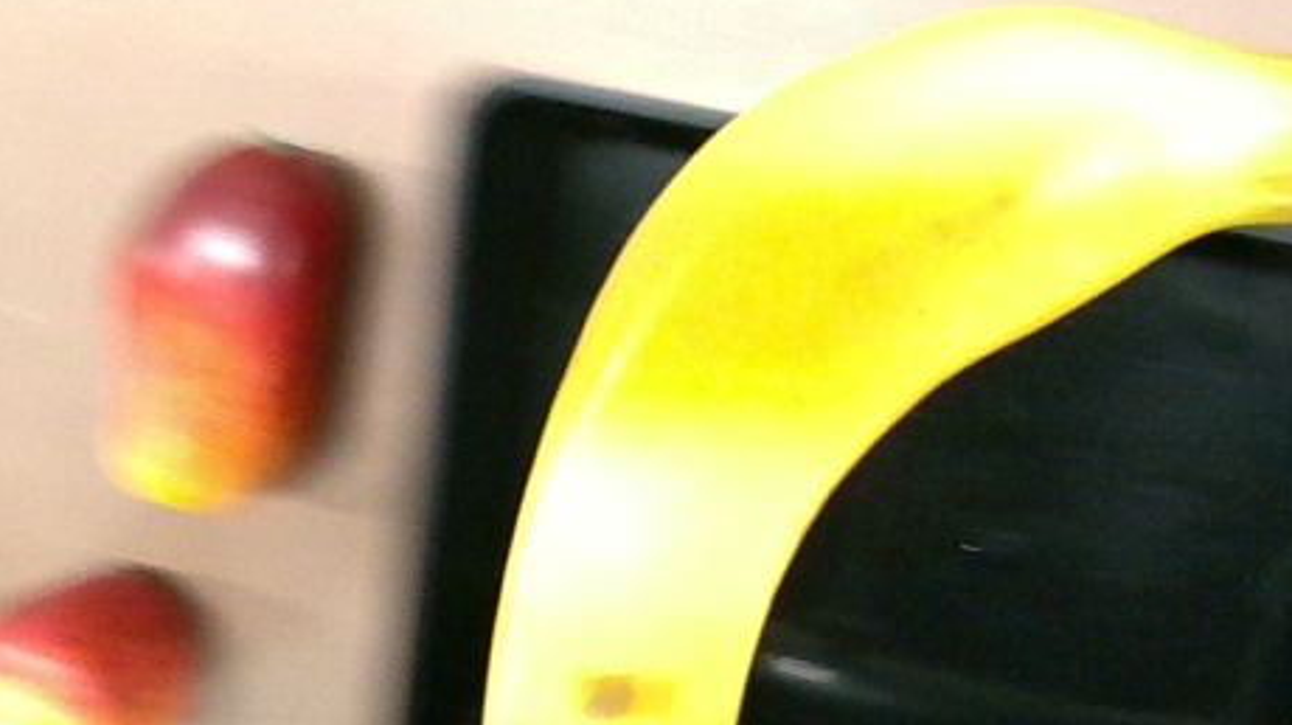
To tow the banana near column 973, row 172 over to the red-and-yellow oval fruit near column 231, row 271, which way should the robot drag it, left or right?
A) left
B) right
A) left
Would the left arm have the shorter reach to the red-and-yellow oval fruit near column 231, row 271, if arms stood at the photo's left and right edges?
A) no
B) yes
B) yes
